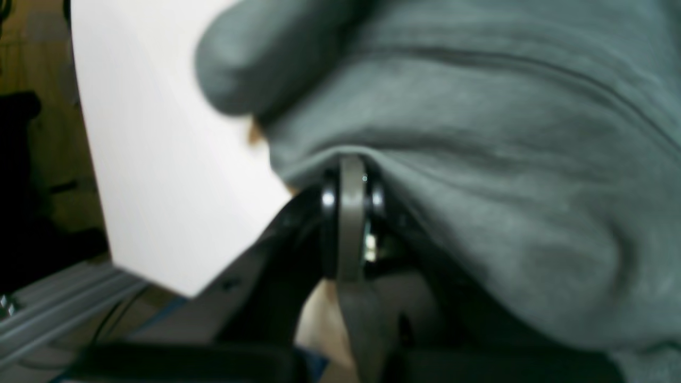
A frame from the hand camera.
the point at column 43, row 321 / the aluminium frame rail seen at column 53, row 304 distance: 24mm
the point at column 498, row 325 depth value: 54mm
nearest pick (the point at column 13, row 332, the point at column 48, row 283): the point at column 13, row 332
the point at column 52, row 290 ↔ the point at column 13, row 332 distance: 66mm
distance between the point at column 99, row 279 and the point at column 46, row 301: 64mm
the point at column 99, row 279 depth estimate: 452mm
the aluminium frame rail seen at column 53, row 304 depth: 401mm
